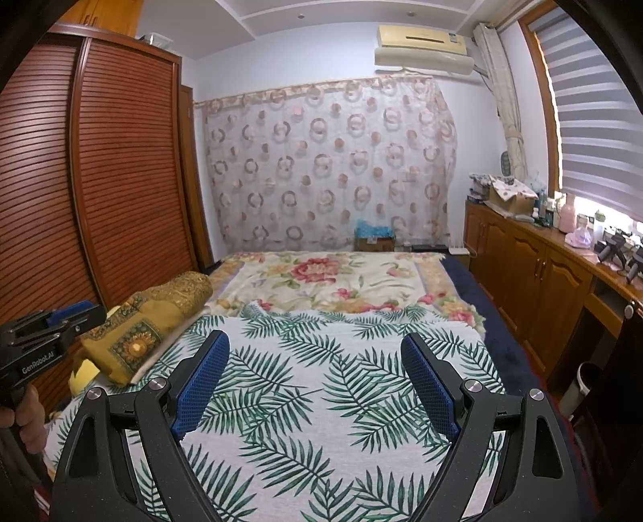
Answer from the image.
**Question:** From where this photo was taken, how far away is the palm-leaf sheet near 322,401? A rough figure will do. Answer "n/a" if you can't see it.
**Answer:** 1 foot

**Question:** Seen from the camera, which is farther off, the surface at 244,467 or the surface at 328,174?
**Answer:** the surface at 328,174

